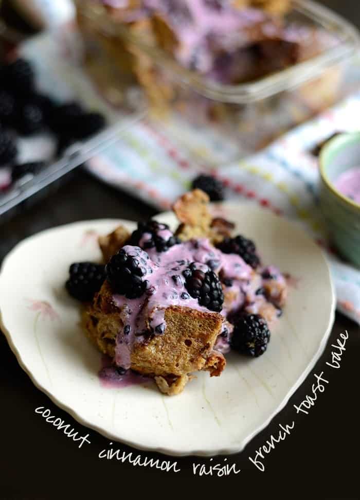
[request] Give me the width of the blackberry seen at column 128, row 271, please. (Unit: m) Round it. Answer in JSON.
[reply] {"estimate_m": 0.02}
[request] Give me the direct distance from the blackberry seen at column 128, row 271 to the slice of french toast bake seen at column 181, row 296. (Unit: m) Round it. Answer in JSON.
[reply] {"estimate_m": 0.03}
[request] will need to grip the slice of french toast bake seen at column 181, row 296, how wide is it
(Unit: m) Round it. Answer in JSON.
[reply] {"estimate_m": 0.08}
